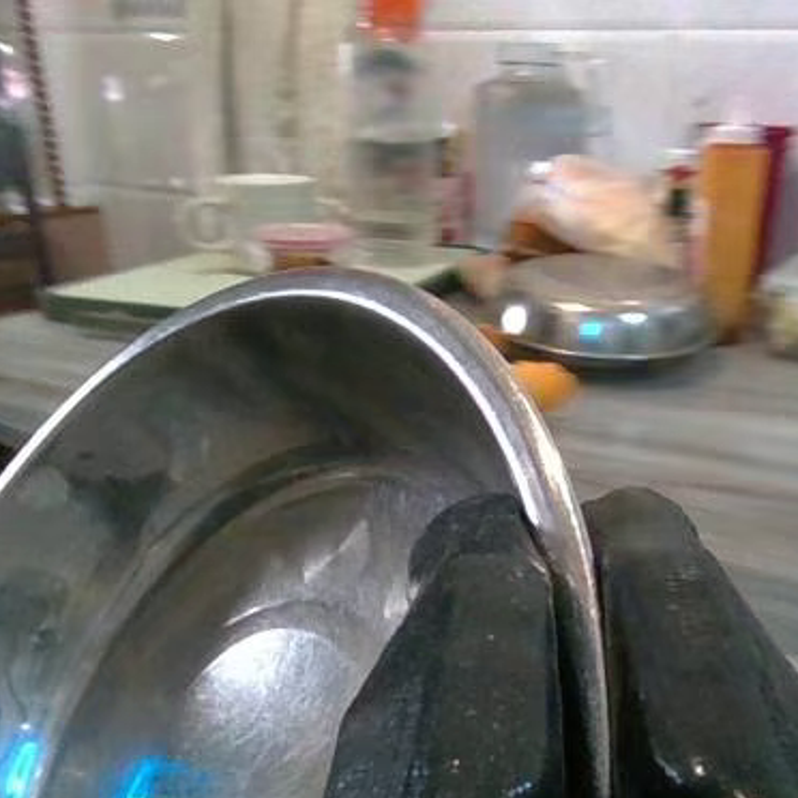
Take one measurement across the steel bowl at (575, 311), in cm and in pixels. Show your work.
True size ≈ 14.8 cm
Endpoints: (496, 311), (706, 311)
Apparent size = 706 − 496 = 210 px
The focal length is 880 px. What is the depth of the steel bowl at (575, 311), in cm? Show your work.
Distance from the camera = focal length × true size / apparent size = 880 × 14.8 / 210 = 62.0 cm
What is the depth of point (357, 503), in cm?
16.1
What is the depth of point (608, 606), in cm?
7.8
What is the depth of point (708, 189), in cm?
65.6
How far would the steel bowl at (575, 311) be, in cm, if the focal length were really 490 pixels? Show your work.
Distance from the camera = focal length × true size / apparent size = 490 × 14.8 / 210 = 34.5 cm
